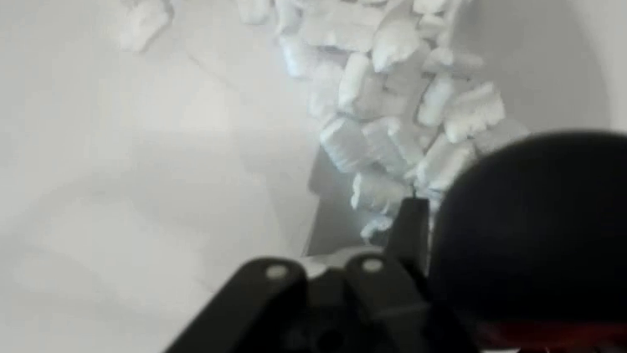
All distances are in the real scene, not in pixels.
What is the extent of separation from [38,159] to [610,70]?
289 mm

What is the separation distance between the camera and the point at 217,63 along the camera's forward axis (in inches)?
11.69

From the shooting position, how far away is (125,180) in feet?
1.079

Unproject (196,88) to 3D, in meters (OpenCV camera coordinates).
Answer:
(-0.056, -0.043, 0.303)

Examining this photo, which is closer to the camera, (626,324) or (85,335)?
(626,324)

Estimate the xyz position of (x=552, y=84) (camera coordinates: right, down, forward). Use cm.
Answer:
(11.8, -4.5, 29.5)

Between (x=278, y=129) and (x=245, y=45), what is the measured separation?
0.148ft

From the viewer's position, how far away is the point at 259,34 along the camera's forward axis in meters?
0.289

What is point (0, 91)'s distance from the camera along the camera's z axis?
307mm

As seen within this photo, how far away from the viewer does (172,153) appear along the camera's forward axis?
0.321m

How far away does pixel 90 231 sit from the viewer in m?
0.344

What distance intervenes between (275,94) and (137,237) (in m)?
0.115

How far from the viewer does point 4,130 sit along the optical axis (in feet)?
1.041

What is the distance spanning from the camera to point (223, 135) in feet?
1.032

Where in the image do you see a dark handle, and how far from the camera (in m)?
[570, 232], 0.094 m

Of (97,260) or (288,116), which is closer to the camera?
(288,116)

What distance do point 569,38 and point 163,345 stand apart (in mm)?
288

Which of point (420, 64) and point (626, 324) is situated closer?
point (626, 324)
